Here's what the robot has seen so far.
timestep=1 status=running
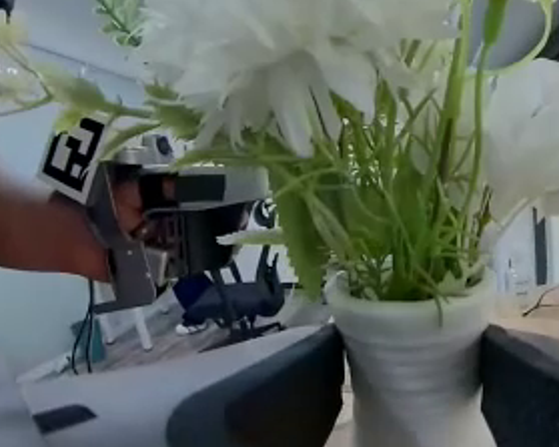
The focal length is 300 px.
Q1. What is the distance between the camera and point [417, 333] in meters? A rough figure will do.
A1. approximately 0.08 metres

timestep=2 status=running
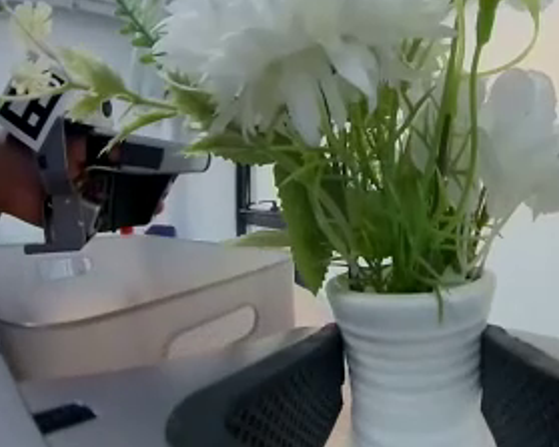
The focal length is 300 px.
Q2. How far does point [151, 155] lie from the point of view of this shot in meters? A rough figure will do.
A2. approximately 0.28 metres

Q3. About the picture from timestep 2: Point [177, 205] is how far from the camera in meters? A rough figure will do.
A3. approximately 2.69 metres

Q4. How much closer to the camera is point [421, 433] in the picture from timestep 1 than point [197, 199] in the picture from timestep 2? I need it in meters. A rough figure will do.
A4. 2.33 metres

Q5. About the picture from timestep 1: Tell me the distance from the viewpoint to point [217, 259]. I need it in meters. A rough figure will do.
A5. approximately 0.29 metres

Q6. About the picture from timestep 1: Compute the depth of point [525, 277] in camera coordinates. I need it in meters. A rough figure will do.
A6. approximately 1.47 metres

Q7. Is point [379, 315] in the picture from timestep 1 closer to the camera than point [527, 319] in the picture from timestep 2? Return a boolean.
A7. true

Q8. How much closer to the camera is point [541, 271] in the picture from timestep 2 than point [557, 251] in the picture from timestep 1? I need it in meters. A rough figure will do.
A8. 0.66 metres

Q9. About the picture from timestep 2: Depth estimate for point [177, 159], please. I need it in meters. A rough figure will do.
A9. approximately 0.29 metres

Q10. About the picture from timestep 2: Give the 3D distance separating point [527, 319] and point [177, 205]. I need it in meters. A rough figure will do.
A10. approximately 2.58 metres

